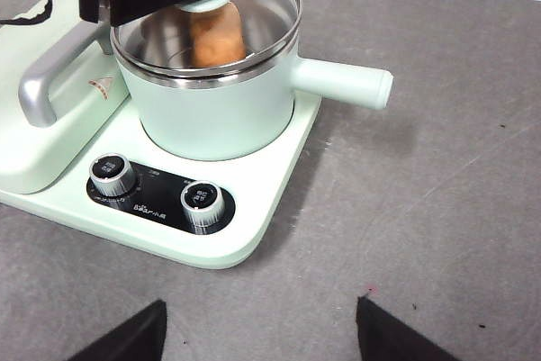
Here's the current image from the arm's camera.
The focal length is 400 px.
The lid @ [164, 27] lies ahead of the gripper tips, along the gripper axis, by 12.1 inches.
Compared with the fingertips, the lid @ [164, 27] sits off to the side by 3.5 inches to the left.
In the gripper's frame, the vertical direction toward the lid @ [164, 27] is up.
